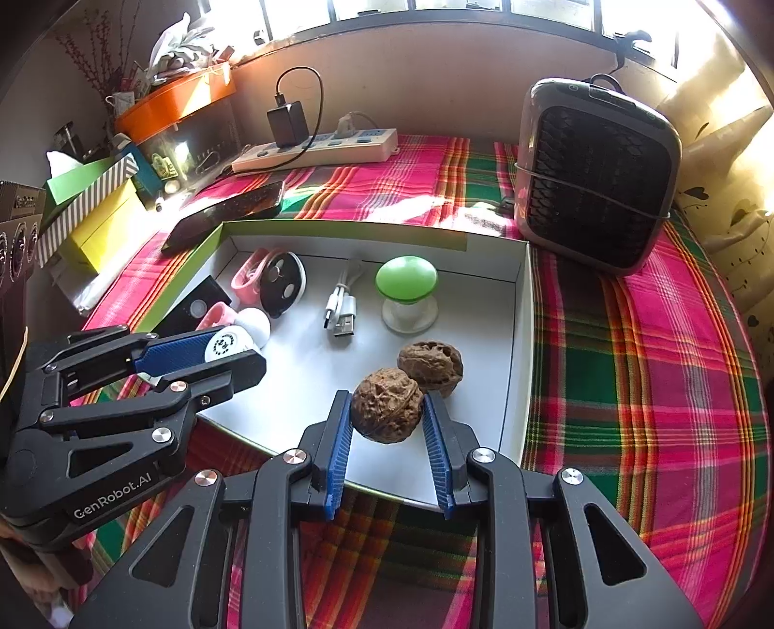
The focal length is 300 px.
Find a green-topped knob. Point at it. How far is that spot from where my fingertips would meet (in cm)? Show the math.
Where the fingertips would meet: at (387, 406), depth ≈ 12.9 cm
Green-topped knob: at (407, 278), depth ≈ 15.2 cm
Ahead = object depth - fingertip depth = 15.2 - 12.9 = 2.3 cm
Right of the fingertips ≈ 1.0 cm
Down from the fingertips ≈ -6.0 cm
Distance = √(ahead² + right² + down²) = √(2.3² + 1.0² + (-6.0)²) = 6.5 cm
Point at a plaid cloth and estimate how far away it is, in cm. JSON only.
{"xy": [393, 566], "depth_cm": 9.9}
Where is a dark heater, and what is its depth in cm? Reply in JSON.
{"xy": [598, 156], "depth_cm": 12.3}
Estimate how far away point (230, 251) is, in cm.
23.5
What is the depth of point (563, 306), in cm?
17.0
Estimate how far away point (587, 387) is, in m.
0.136
